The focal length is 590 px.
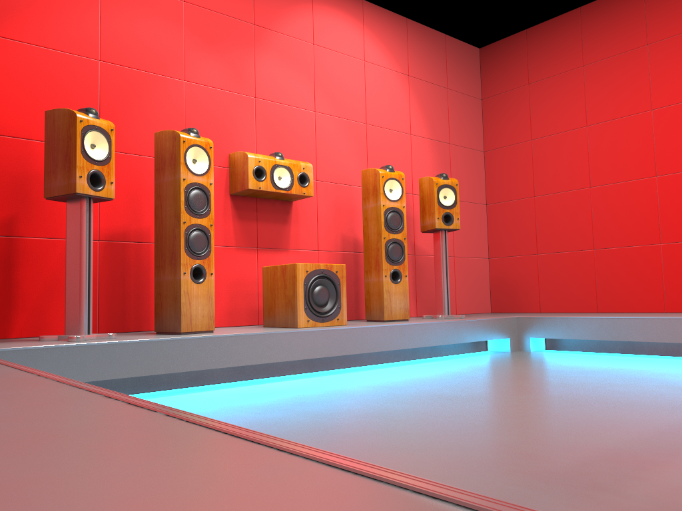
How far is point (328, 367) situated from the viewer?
3384mm

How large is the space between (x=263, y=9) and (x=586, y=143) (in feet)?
8.94

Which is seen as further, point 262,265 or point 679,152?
point 679,152

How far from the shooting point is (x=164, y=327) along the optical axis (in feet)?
9.63

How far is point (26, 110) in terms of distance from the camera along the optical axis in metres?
3.00

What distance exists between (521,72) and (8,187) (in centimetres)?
419

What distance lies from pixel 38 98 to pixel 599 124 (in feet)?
13.0

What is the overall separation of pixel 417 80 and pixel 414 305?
1.90m

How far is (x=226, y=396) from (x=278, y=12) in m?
2.77

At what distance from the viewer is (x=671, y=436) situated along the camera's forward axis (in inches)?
63.9

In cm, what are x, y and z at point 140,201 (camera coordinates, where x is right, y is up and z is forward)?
(-114, 30, 335)

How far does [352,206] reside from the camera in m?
4.39

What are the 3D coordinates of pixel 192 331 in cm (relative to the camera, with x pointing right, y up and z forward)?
(-73, -37, 290)

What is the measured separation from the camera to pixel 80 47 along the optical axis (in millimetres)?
3195

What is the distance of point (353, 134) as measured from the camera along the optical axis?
4.46 meters

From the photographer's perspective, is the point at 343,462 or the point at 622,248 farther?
the point at 622,248

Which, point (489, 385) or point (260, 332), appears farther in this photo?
point (260, 332)

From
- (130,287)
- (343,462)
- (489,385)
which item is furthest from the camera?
(130,287)

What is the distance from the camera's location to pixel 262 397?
2469 mm

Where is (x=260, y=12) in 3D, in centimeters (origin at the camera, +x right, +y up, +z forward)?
(-54, 164, 398)

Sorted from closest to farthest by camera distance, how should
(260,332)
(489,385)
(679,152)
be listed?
1. (489,385)
2. (260,332)
3. (679,152)

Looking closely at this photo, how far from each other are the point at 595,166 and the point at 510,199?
801mm

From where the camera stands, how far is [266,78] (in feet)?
13.0
